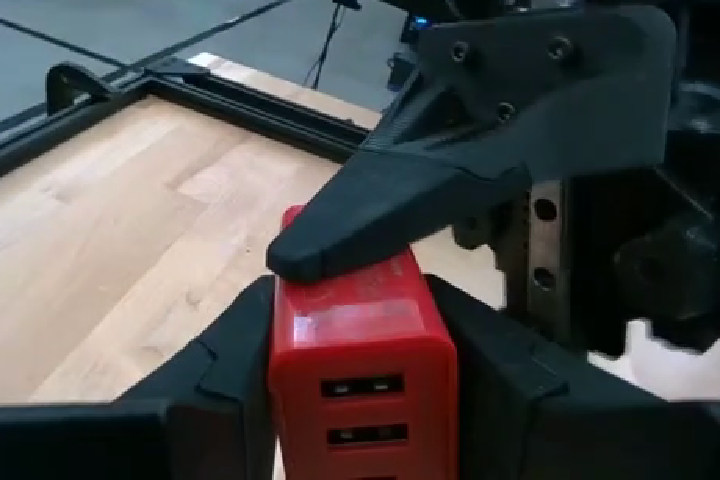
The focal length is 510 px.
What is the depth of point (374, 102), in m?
2.879
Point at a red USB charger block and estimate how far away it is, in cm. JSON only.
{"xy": [362, 340], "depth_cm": 7.0}
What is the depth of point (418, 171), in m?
0.095
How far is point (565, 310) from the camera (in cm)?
13.4
